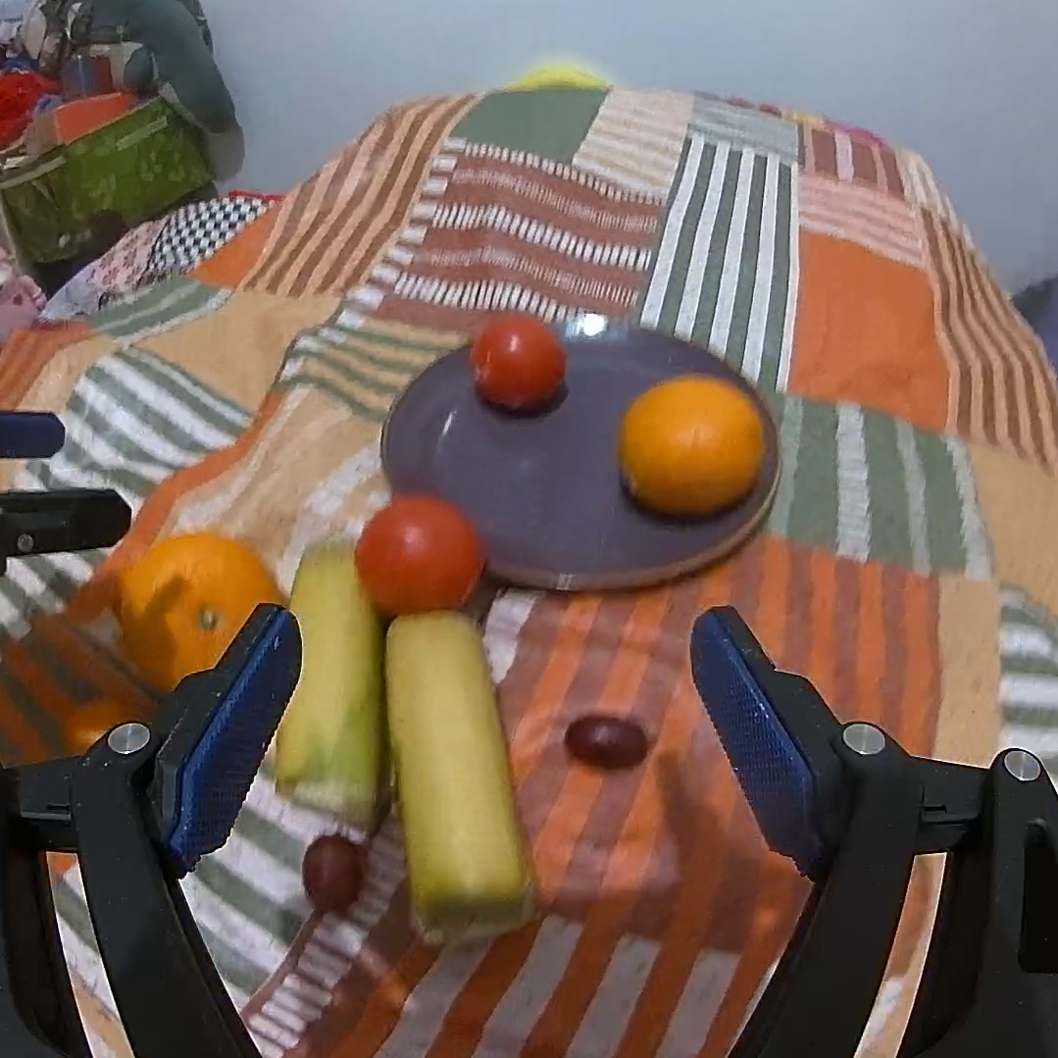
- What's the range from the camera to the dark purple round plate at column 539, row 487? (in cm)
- Looks like 28.0 cm.
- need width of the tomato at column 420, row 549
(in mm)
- My estimate is 44 mm.
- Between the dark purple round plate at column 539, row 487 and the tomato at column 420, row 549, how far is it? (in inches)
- Approximately 3.7 in.
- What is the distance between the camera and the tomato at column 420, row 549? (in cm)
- Somewhere near 20.0 cm.
